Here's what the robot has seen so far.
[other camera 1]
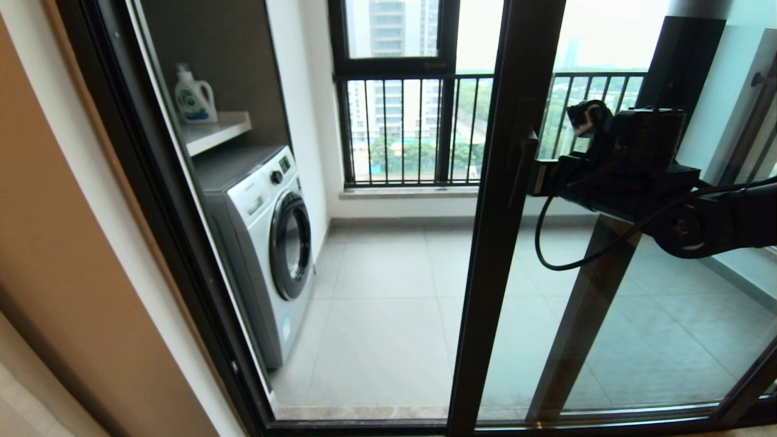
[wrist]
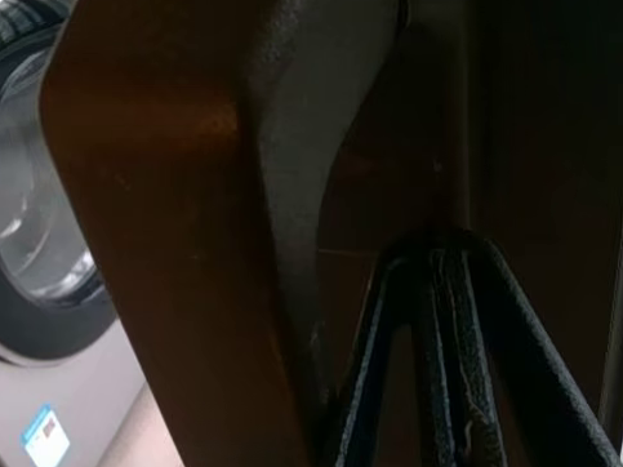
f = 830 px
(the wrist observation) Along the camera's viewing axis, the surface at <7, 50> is 98.3 centimeters out.
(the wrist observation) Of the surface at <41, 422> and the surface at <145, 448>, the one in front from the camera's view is the surface at <41, 422>.
